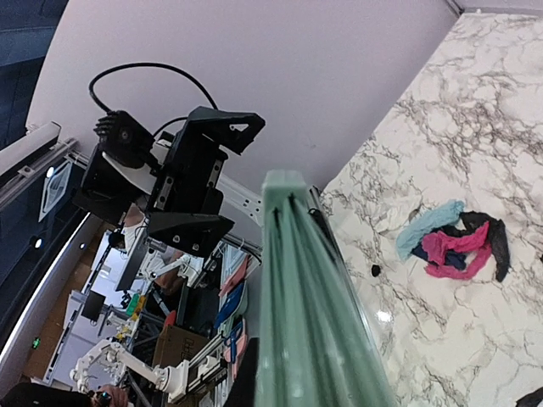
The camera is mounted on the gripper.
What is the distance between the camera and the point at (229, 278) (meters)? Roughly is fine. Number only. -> 1.03
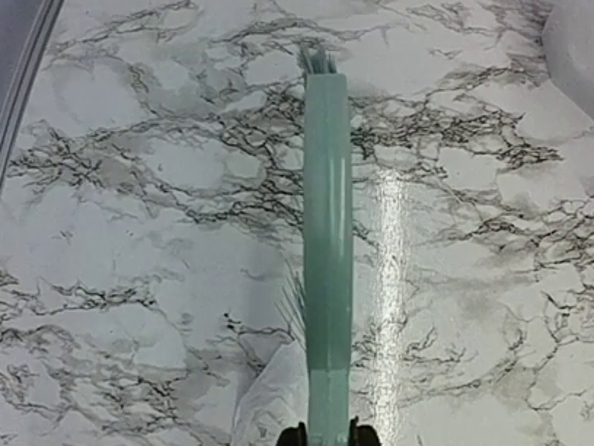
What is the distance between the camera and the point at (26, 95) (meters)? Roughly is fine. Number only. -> 0.47
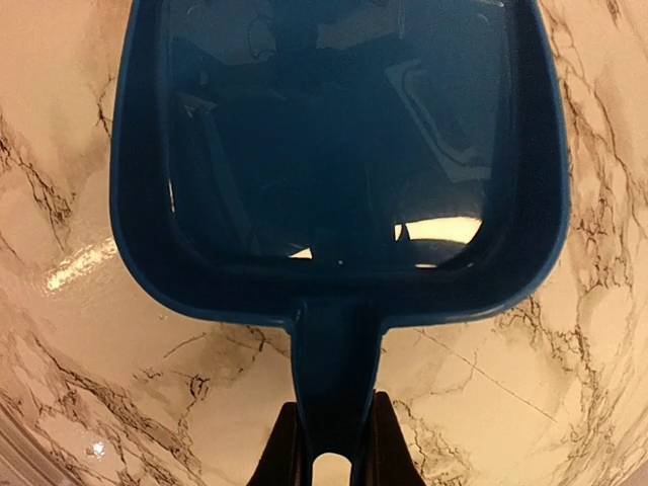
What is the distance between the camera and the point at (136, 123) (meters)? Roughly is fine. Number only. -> 0.08
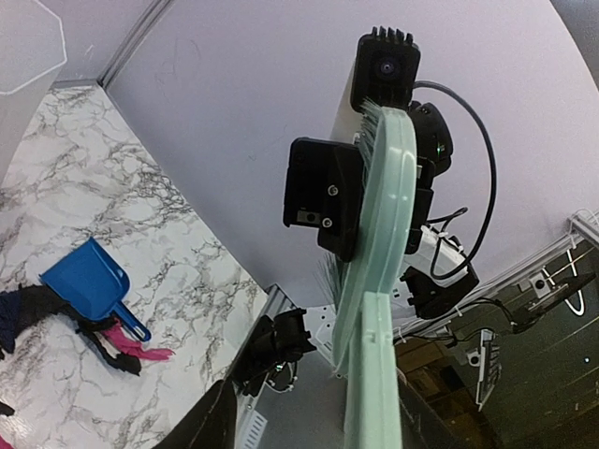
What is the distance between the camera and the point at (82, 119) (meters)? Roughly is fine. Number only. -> 0.54
